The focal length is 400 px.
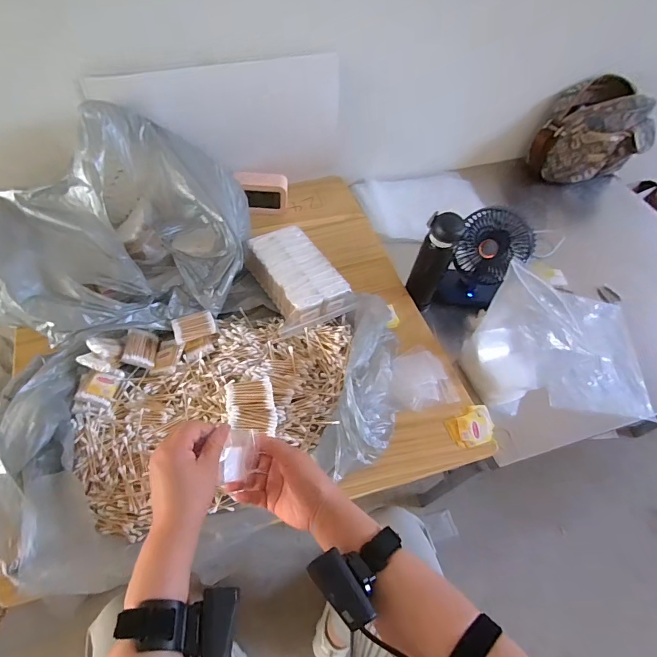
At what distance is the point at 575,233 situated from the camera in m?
1.368

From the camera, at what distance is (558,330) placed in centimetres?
62.5

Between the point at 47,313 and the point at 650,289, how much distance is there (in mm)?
1521

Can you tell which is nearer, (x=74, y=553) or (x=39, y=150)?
(x=74, y=553)

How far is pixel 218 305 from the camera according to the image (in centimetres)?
72.8

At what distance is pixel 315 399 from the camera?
67.3 centimetres

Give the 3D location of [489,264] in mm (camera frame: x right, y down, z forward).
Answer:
(329, -126, 886)

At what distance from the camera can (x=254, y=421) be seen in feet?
1.939

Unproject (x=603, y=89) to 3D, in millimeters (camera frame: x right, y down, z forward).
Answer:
(737, -642, 1237)

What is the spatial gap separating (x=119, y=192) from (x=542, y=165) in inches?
45.75

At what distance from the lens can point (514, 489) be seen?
3.999 feet

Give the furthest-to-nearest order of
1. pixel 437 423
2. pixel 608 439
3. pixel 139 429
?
pixel 608 439, pixel 437 423, pixel 139 429

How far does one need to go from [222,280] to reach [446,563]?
104.5 cm

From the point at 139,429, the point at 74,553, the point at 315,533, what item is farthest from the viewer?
the point at 139,429

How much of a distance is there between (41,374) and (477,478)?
3.867 feet

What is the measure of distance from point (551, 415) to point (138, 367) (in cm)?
78.8

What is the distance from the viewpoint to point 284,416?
631 mm

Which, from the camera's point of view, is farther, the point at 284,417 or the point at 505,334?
the point at 505,334

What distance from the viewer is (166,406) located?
63.2 cm

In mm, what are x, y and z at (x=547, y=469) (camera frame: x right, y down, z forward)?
(655, 437, 1241)

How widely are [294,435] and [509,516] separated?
0.914m

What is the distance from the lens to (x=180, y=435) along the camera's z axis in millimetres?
386

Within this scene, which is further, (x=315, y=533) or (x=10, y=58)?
(x=10, y=58)
